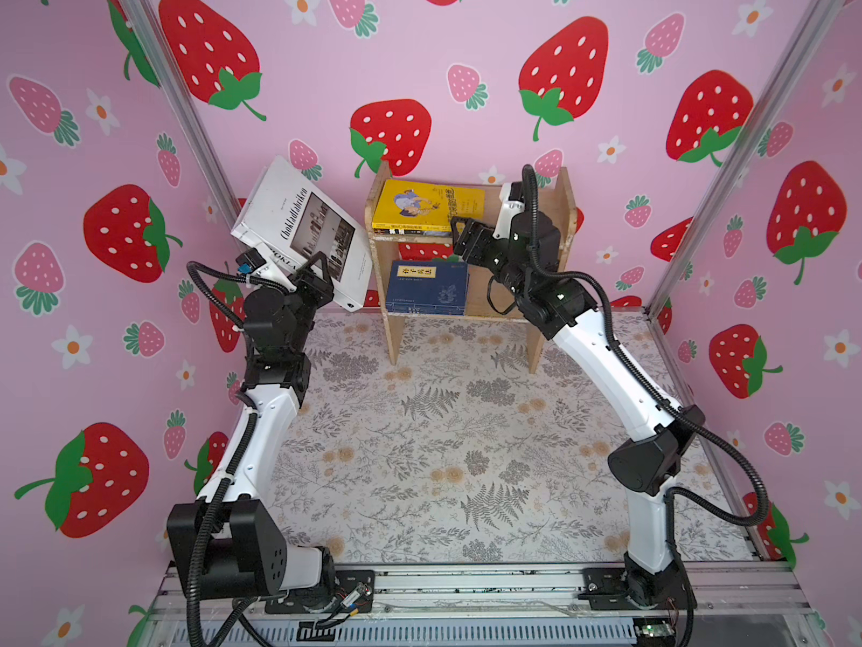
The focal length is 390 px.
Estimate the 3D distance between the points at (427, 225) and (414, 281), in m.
0.213
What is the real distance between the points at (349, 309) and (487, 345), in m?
0.497
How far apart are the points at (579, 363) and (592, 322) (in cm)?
6.1
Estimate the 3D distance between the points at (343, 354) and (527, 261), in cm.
73.1
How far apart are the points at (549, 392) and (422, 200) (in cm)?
58.8
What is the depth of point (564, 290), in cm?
55.9
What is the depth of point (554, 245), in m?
0.532
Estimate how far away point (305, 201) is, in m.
0.727
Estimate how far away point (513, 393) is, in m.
1.051
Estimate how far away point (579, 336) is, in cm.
53.5
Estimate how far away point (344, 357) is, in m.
1.127
